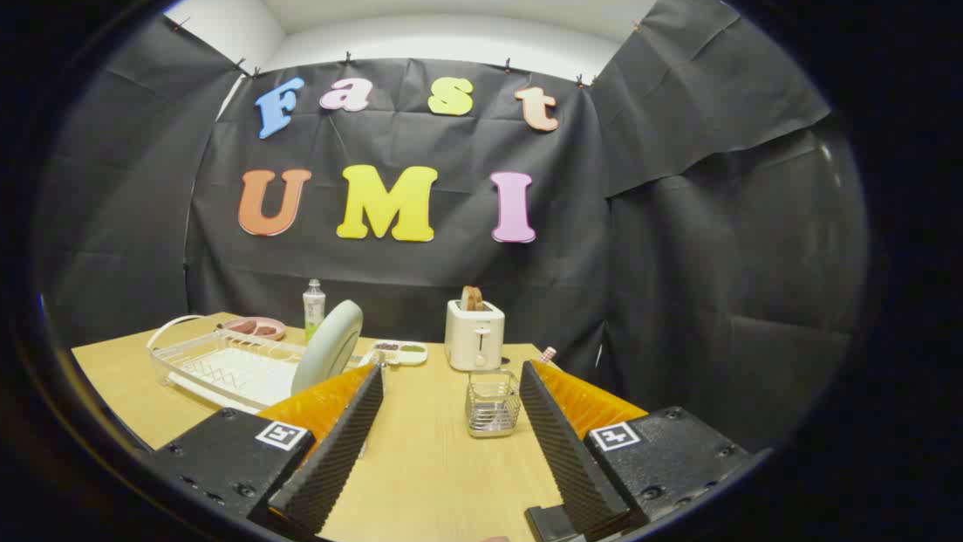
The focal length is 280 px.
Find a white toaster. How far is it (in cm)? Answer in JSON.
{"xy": [473, 326], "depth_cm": 62.2}
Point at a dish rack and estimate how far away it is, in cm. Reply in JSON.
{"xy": [256, 361], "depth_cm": 45.2}
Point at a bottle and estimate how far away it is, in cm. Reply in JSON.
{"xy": [314, 296], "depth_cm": 66.2}
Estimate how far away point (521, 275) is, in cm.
102.8
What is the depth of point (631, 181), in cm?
86.9
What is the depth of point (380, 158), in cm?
97.4
